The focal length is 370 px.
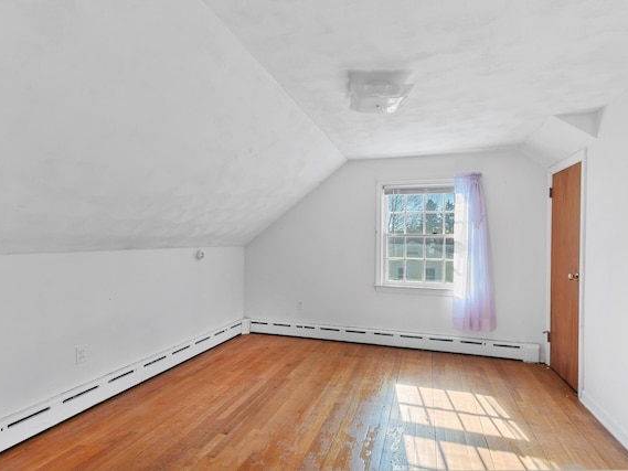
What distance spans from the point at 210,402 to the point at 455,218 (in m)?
2.95

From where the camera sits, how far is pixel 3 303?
2.27 metres

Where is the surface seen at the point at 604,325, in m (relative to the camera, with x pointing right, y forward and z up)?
(2.02, 2.54, -0.63)

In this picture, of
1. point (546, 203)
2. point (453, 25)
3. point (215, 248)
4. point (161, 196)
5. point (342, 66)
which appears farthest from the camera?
point (215, 248)

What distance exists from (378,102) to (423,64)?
379 mm

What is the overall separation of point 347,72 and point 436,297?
2.77m

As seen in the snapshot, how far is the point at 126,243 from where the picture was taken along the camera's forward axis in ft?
9.89

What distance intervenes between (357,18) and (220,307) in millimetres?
3507

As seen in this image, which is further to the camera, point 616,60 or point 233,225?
point 233,225

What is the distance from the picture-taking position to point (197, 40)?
1747 mm

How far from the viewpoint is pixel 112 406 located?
2.80 metres

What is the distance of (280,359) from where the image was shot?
12.6 feet

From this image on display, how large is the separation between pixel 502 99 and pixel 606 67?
0.59 metres

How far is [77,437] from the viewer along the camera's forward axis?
7.84 ft

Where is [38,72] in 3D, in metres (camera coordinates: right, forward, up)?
(-1.07, 1.46, 0.63)

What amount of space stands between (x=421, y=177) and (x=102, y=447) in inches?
143

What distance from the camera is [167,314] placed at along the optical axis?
356 cm

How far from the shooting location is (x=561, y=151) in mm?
3177

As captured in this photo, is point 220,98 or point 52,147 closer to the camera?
point 52,147

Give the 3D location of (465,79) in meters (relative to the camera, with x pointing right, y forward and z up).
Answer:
(0.92, 2.23, 0.94)

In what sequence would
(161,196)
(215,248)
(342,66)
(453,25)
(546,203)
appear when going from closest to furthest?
(453,25) → (342,66) → (161,196) → (546,203) → (215,248)

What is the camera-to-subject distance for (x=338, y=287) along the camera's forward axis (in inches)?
176

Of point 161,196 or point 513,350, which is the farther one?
point 513,350
